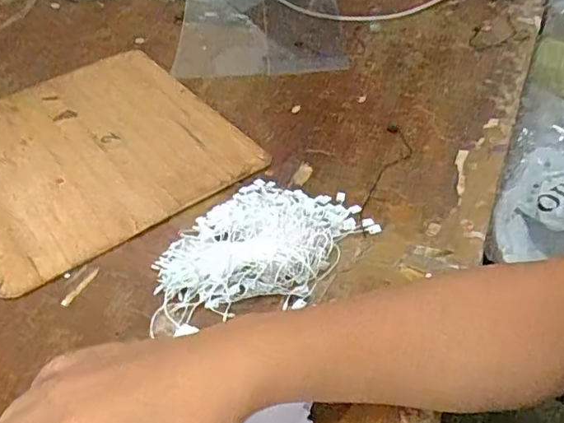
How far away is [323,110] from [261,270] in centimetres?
22.4

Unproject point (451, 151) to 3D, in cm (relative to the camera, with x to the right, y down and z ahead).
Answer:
(15.5, -5.4, 50.6)

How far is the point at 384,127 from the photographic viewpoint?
538 mm

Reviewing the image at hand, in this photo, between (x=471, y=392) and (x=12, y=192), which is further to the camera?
(x=12, y=192)

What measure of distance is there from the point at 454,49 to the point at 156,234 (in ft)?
1.307

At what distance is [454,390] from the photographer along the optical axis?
306 millimetres

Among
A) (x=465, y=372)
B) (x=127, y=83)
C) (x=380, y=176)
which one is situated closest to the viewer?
(x=465, y=372)

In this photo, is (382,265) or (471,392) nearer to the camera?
(471,392)

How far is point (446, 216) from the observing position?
0.452 meters

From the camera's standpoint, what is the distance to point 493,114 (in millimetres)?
541

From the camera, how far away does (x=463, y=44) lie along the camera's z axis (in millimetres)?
632

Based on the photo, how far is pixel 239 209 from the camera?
1.523 feet

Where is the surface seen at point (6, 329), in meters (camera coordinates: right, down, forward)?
(-0.194, 0.084, 0.404)

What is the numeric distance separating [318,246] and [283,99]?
8.84 inches

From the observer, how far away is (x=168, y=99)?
600mm

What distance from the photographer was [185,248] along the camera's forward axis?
43.3 centimetres

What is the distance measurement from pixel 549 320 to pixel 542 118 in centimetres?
94.4

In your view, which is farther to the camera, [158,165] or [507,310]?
[158,165]

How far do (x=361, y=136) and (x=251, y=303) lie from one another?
0.701 feet

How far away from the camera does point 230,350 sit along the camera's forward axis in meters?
0.286

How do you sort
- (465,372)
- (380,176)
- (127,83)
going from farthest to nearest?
(127,83)
(380,176)
(465,372)

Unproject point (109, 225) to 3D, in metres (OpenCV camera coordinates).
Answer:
(-0.141, 0.012, 0.466)
